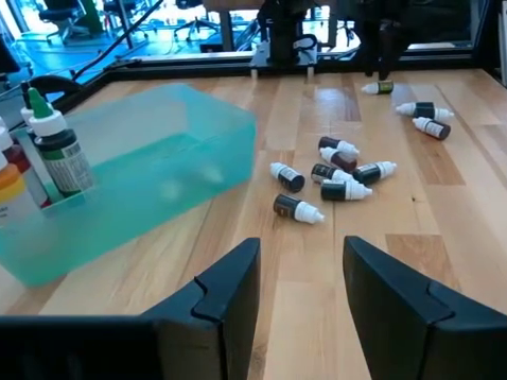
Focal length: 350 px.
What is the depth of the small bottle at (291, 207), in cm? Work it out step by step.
Physical span ≈ 4.7 cm
Edges: (273, 203), (324, 216)
Span in pixels = √((324 - 273)² + (216 - 203)²) = 53 px
Distance from the camera = focal length · physical span / span in pixels = 350 · 4.7 / 53 = 31.0 cm
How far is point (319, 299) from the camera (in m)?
0.25
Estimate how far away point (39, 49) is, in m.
4.17
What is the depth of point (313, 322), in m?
0.23
